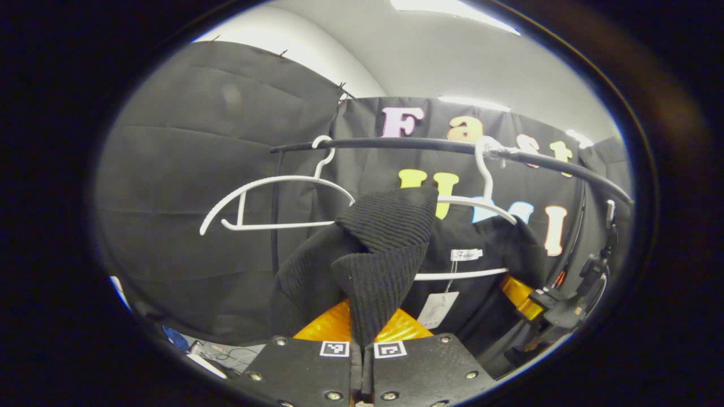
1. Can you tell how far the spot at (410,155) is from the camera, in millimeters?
Roughly 1010 millimeters.
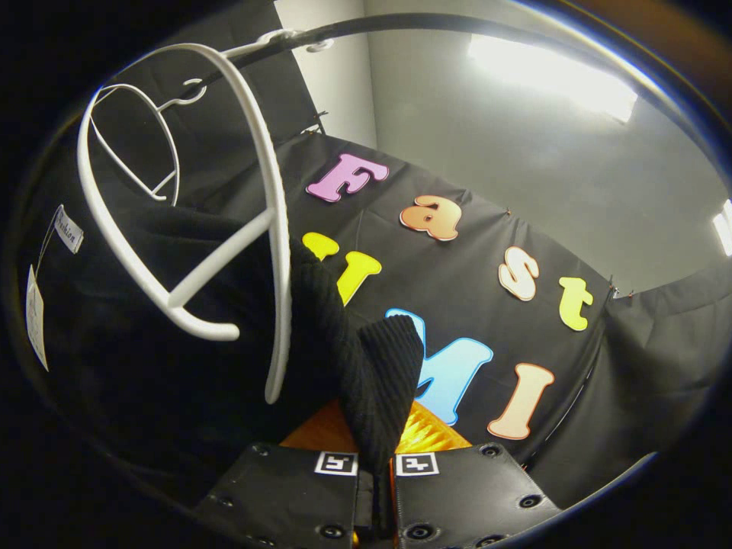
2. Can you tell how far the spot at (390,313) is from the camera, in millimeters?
Roughly 703 millimeters.
